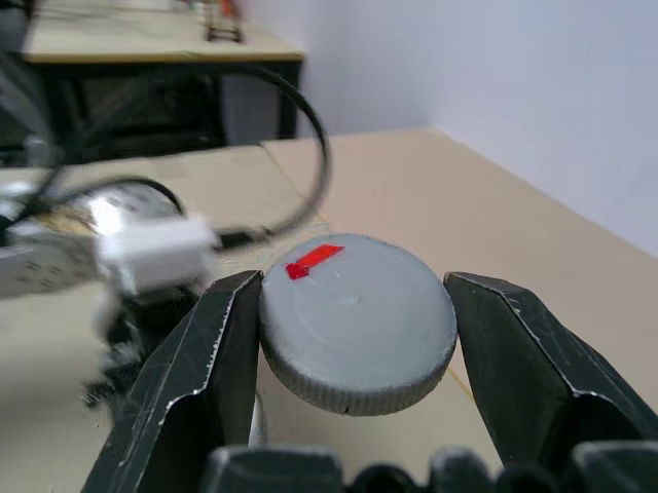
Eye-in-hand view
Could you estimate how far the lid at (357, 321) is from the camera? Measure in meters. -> 0.088
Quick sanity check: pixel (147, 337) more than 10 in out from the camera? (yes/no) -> No.
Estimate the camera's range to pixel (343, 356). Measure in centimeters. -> 8.1
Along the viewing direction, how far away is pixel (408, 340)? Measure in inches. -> 3.3
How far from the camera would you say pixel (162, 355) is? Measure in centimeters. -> 6.5
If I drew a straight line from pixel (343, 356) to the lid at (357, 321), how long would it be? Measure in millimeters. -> 10
